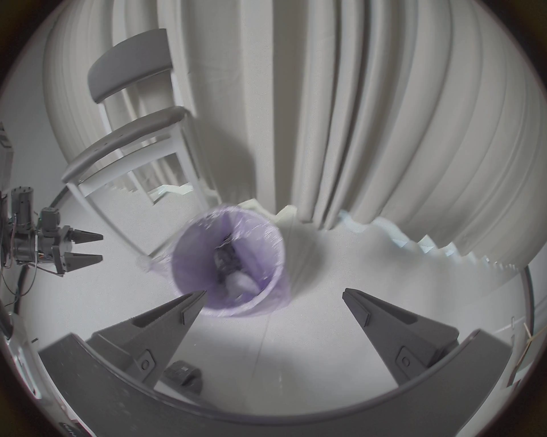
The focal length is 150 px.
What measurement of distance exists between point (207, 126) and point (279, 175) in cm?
26.6

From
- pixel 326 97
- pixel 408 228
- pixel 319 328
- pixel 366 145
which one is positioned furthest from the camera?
pixel 408 228

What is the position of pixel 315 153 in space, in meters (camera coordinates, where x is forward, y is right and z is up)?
(0.352, 0.109, 0.166)

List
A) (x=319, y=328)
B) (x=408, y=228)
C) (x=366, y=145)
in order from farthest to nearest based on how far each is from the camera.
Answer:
(x=408, y=228), (x=319, y=328), (x=366, y=145)

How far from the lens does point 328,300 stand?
40.5 cm

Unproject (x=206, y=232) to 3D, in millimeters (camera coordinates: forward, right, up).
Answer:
(316, -150, -32)

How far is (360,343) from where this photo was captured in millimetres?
309

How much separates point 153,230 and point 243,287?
0.559 m

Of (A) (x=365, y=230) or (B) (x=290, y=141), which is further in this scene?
(A) (x=365, y=230)

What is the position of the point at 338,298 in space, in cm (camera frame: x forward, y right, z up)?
(40.7, 20.5, -25.3)

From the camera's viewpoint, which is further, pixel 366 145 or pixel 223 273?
pixel 223 273

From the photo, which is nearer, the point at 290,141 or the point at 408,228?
the point at 290,141

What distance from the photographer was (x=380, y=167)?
14.30 inches

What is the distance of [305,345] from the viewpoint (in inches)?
12.72

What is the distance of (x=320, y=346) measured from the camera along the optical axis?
319 millimetres

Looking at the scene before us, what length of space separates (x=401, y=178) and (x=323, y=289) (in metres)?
0.455

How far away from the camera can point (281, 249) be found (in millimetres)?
262

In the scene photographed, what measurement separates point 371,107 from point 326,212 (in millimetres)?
334

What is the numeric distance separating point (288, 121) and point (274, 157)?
0.105 meters

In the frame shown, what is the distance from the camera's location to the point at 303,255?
51.1 centimetres

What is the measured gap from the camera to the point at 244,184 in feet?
1.900

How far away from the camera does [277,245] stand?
10.65 inches

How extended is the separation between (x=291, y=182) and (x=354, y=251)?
1.164 feet
